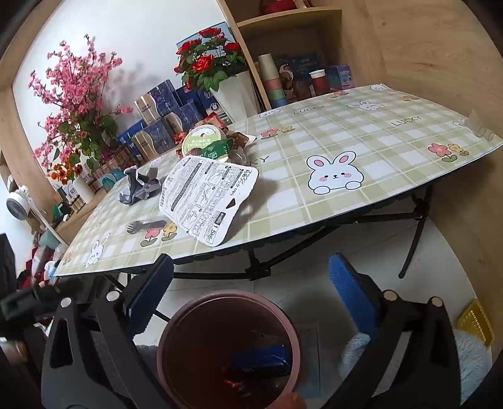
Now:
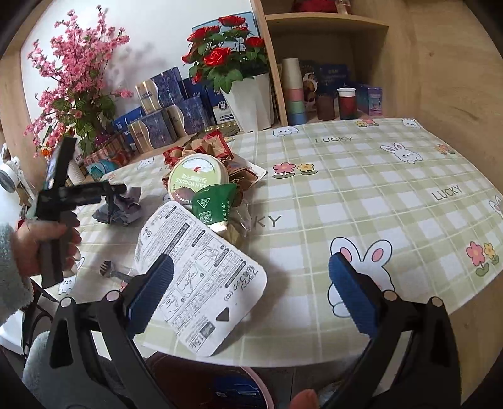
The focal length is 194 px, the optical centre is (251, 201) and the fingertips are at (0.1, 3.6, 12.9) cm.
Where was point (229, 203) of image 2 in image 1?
[228, 145]
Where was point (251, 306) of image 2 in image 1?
[250, 190]
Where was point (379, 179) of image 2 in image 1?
[344, 122]
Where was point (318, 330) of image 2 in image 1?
[305, 205]
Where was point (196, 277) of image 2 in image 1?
[209, 190]
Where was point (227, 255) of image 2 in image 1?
[230, 170]
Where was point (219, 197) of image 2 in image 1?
[221, 143]
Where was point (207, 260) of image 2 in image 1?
[217, 178]
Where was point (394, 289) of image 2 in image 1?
[361, 174]
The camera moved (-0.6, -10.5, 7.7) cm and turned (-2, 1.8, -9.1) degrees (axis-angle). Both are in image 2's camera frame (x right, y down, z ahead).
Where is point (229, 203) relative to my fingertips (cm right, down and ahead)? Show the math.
Match in image 1: (228, 145)
Lens distortion: small
Corrected for the turn = (228, 145) rotated by (2, -1.8, 9.1) degrees = (231, 134)
Parallax in y = 134 - 203 = -69 px
Pixels from centre = 134 - 201 = -67 px
Depth = (focal length · move down - pixels from centre · move ahead) / parallax = (194 · (-10.5) - (-67) · 7.7) / (-69) = (-2037 - (-515.9)) / (-69) = -1521.1 / (-69) = 22.0 cm
Right of the camera = (x - centre x) · depth / focal length = (229 - 251) · 22.0 / 194 = -2.5 cm
Down from the camera = (y - centre y) · depth / focal length = (203 - 201) · 22.0 / 194 = 0.2 cm
Offset = (right, down, depth) - fingertips = (-2.5, 0.2, 22.0) - (0.1, 3.6, 12.9) = (-2.6, -3.4, 9.1) cm
Between the fingers? no
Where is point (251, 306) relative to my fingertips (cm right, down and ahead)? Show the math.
Match in image 1: (250, 190)
Lens distortion: too large to triangulate
Depth ≈ 14.0 cm
Right of the camera ≈ 0.0 cm
Down from the camera ≈ 8.4 cm
Offset = (right, down, depth) - fingertips = (0.0, 8.4, 14.0) - (0.1, 3.6, 12.9) = (-0.1, 4.8, 1.1) cm
Between the fingers? no
